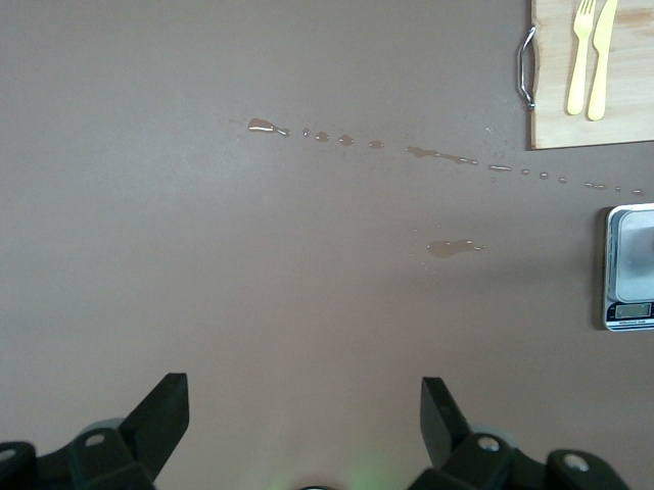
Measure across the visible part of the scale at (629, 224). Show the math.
Actual size ~ 20.2 cm
Edge pixels: (628, 205), (628, 330)
Apparent size = 330 - 205 = 125 px
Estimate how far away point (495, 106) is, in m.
0.594
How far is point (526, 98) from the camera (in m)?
0.588
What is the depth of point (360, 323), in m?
0.657
